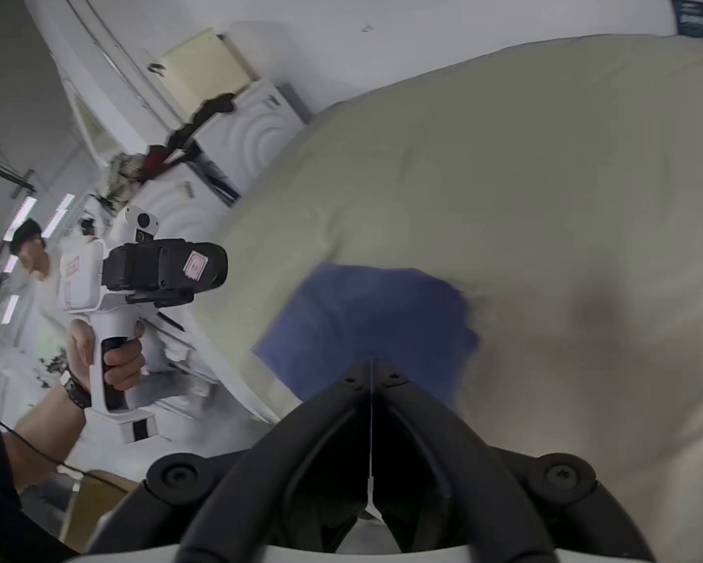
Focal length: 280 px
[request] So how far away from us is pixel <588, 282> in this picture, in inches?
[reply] About 7 in.
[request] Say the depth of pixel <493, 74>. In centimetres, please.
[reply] Looks like 51 cm.
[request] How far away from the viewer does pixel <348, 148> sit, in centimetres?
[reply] 68 cm from the camera.
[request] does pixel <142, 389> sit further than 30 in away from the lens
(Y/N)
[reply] Y.
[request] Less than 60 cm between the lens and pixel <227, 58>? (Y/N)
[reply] N.
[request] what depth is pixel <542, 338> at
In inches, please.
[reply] Around 8 in.
